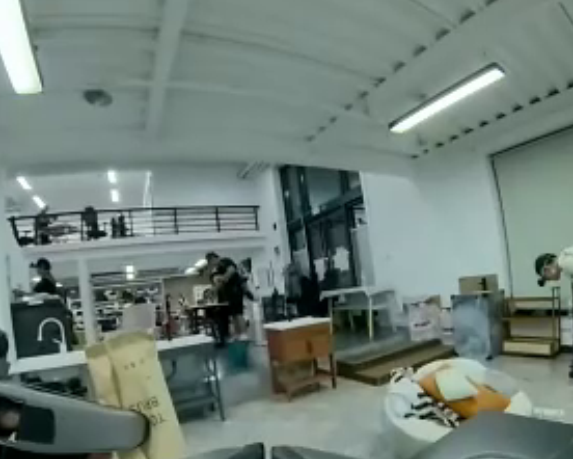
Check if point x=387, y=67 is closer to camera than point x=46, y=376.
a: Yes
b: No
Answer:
b
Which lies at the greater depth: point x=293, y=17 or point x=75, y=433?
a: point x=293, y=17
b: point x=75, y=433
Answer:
a
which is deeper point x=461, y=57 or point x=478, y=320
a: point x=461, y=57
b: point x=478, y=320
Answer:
b
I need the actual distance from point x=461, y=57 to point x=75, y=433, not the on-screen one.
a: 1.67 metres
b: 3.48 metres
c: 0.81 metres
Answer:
b
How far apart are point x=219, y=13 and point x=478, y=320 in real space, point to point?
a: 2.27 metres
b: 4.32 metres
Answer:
b
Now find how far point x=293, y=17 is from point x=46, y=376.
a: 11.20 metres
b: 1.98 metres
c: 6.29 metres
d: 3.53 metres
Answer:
d
